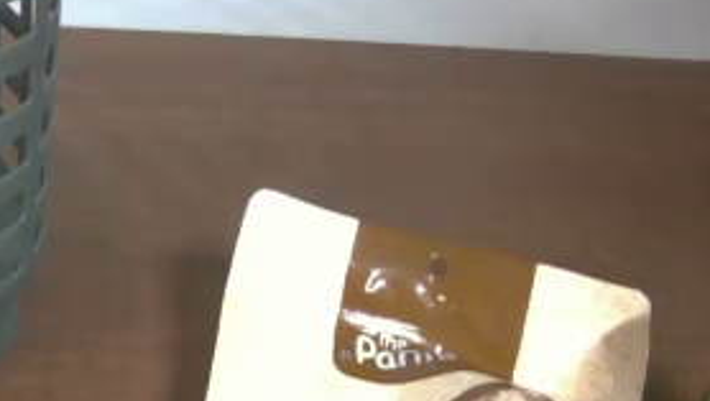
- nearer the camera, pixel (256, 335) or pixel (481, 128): pixel (256, 335)
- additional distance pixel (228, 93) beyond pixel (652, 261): 0.083 m
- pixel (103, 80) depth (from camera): 0.522 m
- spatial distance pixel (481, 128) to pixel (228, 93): 0.158 m
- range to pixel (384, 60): 0.613 m
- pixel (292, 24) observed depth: 0.620 m
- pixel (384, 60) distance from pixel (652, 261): 0.243 m
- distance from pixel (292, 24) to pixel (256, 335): 0.367 m
